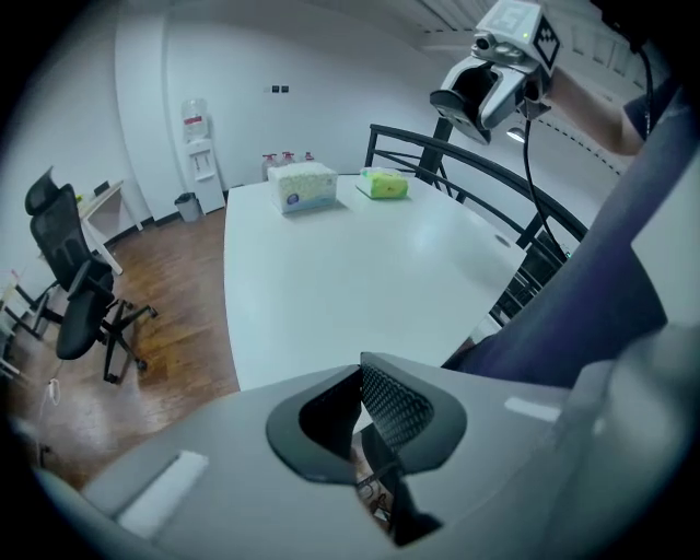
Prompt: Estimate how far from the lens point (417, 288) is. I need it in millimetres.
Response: about 245 millimetres

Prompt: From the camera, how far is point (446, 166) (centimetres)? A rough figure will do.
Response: about 274 centimetres

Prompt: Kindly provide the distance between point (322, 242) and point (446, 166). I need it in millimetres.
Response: about 3808 millimetres

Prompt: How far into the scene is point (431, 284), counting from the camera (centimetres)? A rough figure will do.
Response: about 25 centimetres

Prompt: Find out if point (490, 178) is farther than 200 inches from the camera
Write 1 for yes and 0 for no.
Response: 0

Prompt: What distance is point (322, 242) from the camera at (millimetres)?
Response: about 281 millimetres

